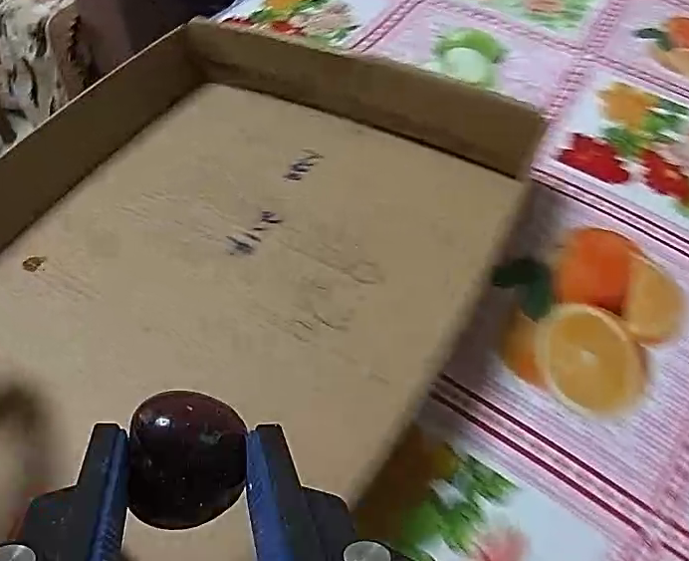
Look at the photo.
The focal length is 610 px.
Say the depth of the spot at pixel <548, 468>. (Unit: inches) Approx. 7.4in
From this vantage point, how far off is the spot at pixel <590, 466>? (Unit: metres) Approx. 0.186m
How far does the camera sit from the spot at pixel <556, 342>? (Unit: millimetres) Approx. 219mm
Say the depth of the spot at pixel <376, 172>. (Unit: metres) Approx. 0.275m
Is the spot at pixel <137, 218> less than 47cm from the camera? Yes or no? Yes
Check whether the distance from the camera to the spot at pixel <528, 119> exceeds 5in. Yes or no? Yes
